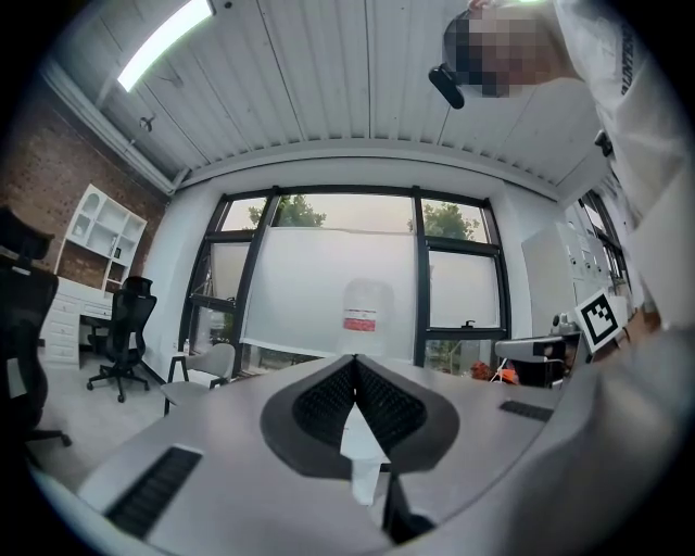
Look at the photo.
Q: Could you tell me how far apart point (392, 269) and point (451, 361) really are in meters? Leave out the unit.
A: 1.06
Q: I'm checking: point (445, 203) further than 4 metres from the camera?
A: no
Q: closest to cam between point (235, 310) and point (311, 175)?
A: point (235, 310)
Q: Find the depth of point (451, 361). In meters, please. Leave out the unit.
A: 1.33
